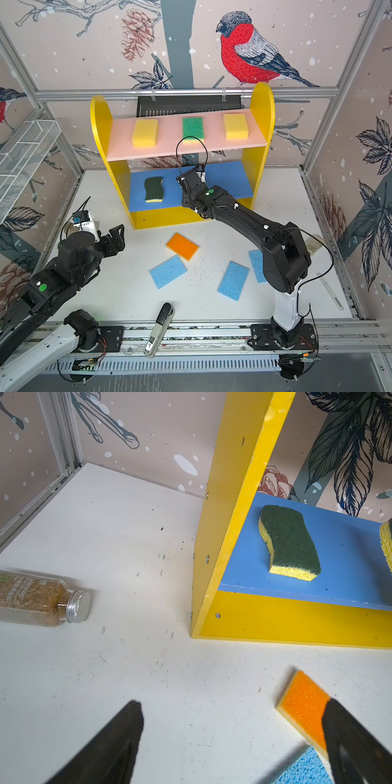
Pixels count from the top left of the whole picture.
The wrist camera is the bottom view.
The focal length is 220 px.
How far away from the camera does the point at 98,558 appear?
1.387 ft

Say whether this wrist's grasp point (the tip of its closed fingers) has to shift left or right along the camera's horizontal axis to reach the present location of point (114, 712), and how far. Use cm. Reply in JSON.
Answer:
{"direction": "left", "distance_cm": 11.3}

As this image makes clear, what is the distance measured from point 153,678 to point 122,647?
63 mm

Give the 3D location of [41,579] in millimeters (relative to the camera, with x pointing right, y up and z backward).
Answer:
(-198, 11, -327)

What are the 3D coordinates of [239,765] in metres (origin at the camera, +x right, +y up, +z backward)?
(0.057, -0.212, -0.280)

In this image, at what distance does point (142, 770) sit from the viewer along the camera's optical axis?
270 mm

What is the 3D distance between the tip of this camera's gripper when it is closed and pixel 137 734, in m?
0.039

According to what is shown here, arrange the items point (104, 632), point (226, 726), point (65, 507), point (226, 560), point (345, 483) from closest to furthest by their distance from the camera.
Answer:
1. point (226, 560)
2. point (226, 726)
3. point (104, 632)
4. point (65, 507)
5. point (345, 483)

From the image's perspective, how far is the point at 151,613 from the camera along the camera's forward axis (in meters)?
0.378

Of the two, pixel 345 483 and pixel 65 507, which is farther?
pixel 345 483

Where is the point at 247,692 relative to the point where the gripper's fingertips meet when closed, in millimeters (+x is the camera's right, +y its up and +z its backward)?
(64, -99, -234)

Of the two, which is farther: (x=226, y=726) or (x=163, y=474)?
(x=163, y=474)

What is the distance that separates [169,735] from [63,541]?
0.348 meters

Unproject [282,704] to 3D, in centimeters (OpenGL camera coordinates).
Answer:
(12.7, -15.9, -30.9)

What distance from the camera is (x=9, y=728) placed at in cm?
28.0

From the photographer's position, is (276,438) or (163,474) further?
(163,474)

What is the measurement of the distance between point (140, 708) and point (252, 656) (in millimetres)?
292

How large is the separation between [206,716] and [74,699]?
16.6 centimetres

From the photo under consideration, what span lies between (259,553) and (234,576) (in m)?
0.059

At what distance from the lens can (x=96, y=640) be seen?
0.343 metres

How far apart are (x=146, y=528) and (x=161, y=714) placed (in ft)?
1.077

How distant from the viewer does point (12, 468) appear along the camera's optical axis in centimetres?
47.3

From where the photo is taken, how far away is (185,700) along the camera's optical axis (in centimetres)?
31.4

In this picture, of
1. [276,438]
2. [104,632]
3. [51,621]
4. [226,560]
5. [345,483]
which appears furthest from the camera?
[345,483]

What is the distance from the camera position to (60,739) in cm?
27.9

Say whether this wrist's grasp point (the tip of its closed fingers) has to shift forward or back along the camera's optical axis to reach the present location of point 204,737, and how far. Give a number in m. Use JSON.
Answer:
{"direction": "forward", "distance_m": 0.199}

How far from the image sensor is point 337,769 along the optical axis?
76mm
